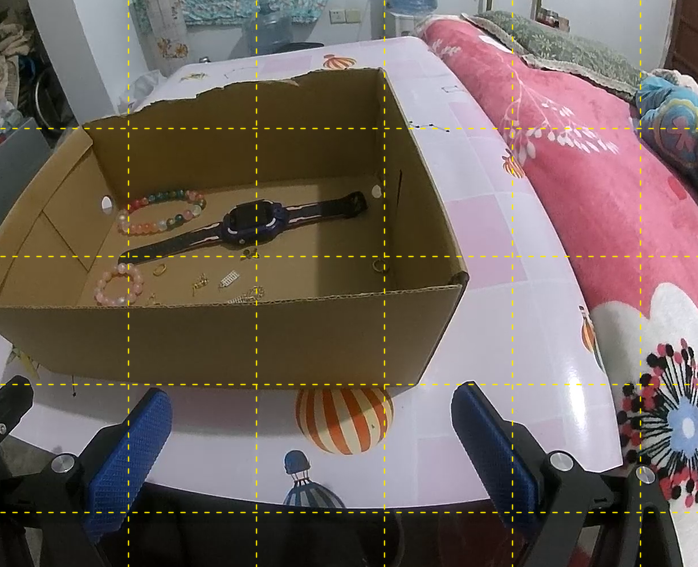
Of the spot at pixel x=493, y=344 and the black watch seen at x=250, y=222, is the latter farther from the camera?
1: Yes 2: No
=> 1
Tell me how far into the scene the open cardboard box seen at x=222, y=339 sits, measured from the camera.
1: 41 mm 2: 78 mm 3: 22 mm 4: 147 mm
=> 4
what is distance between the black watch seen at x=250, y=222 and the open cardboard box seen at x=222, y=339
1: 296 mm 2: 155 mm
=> 2
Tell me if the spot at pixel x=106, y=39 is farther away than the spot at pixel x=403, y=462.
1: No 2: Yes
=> 2
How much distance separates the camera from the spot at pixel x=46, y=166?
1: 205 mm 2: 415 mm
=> 1
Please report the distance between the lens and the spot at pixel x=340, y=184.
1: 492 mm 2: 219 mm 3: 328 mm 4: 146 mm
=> 3
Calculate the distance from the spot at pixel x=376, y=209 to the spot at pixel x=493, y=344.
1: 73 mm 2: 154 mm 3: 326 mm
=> 2
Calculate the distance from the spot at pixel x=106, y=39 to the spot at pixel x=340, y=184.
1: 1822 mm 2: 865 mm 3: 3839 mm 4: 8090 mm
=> 1
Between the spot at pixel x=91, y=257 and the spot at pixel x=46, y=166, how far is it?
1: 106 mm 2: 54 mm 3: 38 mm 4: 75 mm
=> 1
